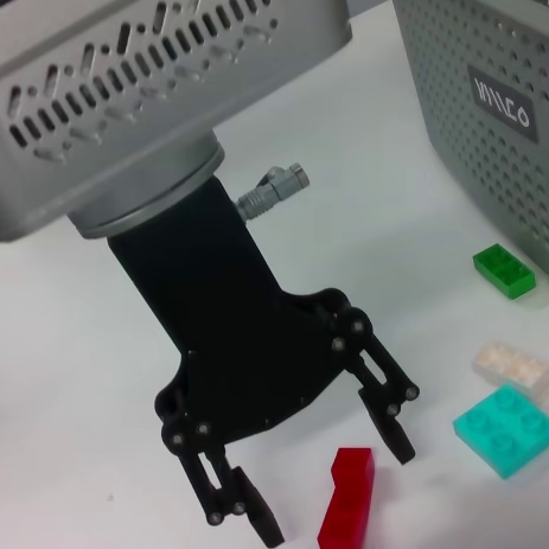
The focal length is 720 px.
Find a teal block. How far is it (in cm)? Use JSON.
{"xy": [505, 428], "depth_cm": 30.7}
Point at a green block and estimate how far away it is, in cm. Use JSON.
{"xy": [503, 270], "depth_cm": 36.9}
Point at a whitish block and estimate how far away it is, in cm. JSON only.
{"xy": [515, 364], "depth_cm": 32.9}
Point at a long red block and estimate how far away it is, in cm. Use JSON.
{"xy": [348, 499], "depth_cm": 30.5}
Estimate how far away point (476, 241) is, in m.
0.409
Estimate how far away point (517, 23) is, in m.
0.264
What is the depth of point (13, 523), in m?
0.376
